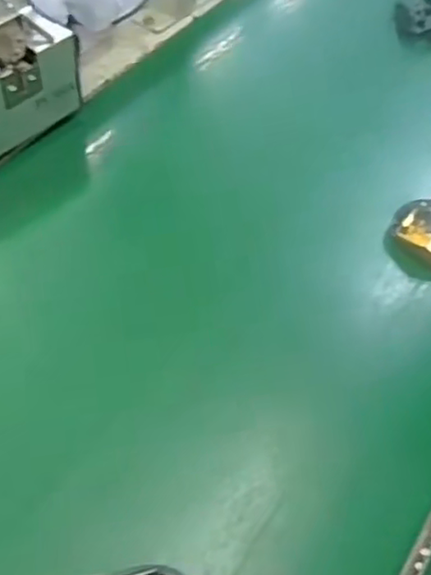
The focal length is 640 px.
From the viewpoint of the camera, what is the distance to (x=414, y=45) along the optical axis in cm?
68.9

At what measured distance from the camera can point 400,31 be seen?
2.285 feet

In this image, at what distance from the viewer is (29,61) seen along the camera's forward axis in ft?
1.620

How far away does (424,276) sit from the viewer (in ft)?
1.622

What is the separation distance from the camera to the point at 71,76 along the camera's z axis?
532mm
